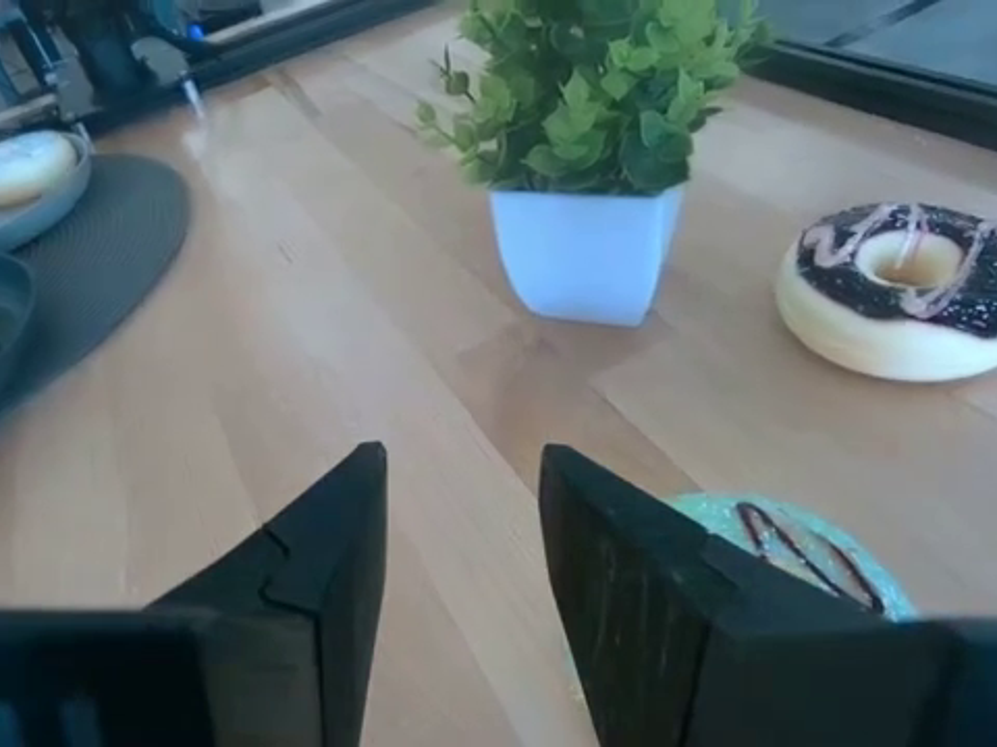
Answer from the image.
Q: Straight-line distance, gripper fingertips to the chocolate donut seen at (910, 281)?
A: 0.223 m, roughly.
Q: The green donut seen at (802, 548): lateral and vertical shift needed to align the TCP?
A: Move the gripper 0.091 m right and 0.047 m down.
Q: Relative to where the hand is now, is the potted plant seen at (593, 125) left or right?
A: Right for the potted plant seen at (593, 125).
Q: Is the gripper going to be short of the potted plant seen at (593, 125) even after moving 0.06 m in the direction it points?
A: yes
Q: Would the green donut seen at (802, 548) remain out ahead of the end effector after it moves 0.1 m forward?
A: no
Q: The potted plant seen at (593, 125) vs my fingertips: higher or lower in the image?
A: In the image, the potted plant seen at (593, 125) appears higher than the fingertips.
